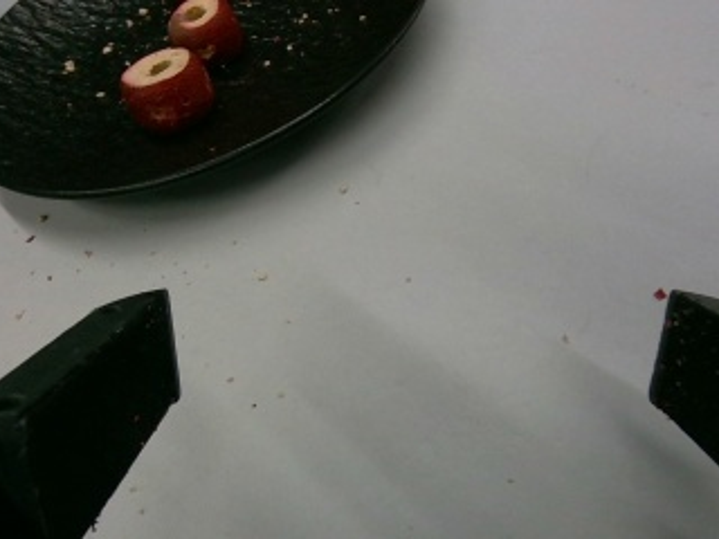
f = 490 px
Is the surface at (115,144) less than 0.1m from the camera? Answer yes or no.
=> No.
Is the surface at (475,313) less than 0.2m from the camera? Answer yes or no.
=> Yes.
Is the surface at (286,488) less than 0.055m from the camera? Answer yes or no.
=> No.
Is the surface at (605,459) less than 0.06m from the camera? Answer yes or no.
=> No.
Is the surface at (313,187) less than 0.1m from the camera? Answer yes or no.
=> No.
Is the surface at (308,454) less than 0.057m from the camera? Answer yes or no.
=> No.
